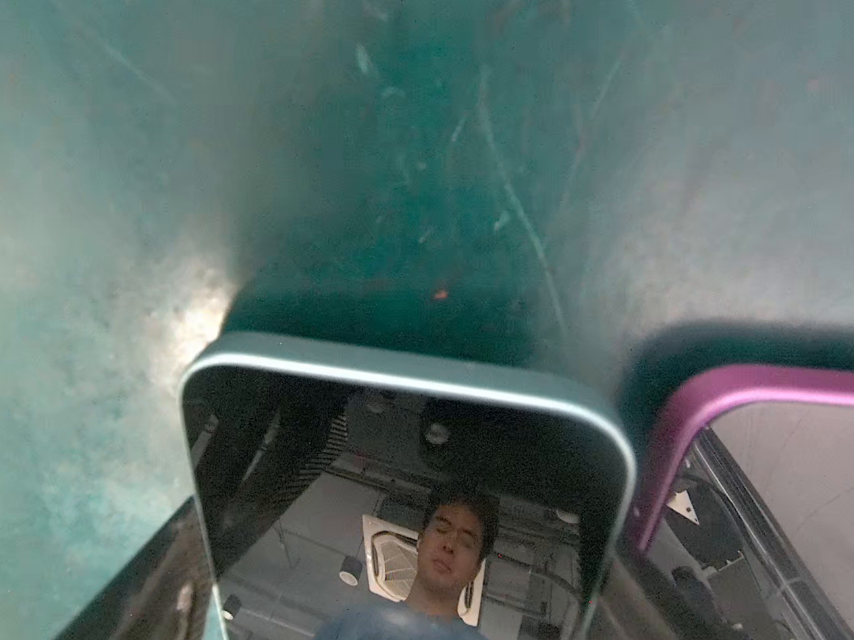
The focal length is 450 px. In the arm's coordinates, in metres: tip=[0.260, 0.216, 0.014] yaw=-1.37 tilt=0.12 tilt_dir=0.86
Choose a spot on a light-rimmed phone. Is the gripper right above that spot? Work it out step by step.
Light-rimmed phone: pixel (407, 533)
Going straight down, the gripper lands at: (383, 517)
Error right in the picture ≈ 0.006 m
Error up in the picture ≈ 0.014 m (measured in the arm's xy plane; from this camera angle, the point appears below the landing spot)
Picture right, in the arm's axes = (cos(yaw), sin(yaw)) = (cos(-1.37), sin(-1.37)) = (0.199, -0.980)
Picture up, in the arm's axes = (-sin(yaw), cos(yaw)) = (0.980, 0.199)
Move = error right × picture right + error up × picture up = 0.006 × (0.199, -0.980) + 0.014 × (0.980, 0.199) = (0.015, -0.003) m
New position = tip + move = (0.260, 0.216) + (0.015, -0.003) = (0.275, 0.213) m
Length of the move = √(0.015² + (-0.003)²) = 0.015 m
Lined up (within 0.02 m)? 0.015 < 0.02, so yes
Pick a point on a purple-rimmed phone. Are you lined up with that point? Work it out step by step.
Purple-rimmed phone: pixel (839, 500)
Going straight down, the gripper lands at: (383, 517)
Error right in the picture ≈ 0.083 m
Error up in the picture ≈ 0.013 m
Picture right, in the arm's axes = (cos(yaw), sin(yaw)) = (cos(-1.37), sin(-1.37)) = (0.199, -0.980)
Picture up, in the arm's axes = (-sin(yaw), cos(yaw)) = (0.980, 0.199)
Move = error right × picture right + error up × picture up = 0.083 × (0.199, -0.980) + 0.013 × (0.980, 0.199) = (0.029, -0.079) m
New position = tip + move = (0.260, 0.216) + (0.029, -0.079) = (0.289, 0.137) m
Length of the move = √(0.029² + (-0.079)²) = 0.084 m
Lined up (within 0.02 m)? 0.084 ≥ 0.02, so no
